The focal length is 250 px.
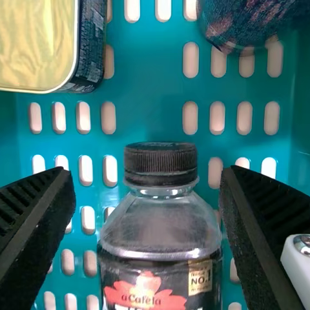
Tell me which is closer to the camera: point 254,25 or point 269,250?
point 269,250

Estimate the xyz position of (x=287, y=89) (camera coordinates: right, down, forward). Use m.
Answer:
(0.086, -0.042, 0.159)

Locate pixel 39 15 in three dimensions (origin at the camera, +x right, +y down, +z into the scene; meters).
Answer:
(-0.055, -0.066, 0.119)

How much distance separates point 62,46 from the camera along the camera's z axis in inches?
4.73

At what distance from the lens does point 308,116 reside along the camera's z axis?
5.70 inches

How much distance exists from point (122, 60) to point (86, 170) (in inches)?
3.17

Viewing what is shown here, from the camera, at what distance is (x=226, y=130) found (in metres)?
0.17

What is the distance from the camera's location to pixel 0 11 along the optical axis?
12.1 centimetres

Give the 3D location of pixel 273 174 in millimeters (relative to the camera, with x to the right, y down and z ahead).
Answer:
(81, 13, 169)

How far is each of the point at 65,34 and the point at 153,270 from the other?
0.12 m

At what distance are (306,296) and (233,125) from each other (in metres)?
0.12

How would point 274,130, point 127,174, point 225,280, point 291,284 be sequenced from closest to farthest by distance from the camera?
point 291,284
point 127,174
point 274,130
point 225,280

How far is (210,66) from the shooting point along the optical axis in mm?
162

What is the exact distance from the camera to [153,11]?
6.31 inches

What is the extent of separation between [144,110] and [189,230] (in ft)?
0.29

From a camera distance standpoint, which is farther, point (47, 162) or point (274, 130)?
point (47, 162)

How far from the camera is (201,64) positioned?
0.16 m

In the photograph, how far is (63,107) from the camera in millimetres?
178

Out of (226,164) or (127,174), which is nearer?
(127,174)

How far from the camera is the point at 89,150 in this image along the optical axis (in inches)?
7.11

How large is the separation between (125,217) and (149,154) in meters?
0.04

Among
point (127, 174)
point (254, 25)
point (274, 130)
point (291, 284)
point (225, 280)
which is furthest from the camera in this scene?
point (225, 280)

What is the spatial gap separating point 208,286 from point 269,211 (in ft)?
0.17
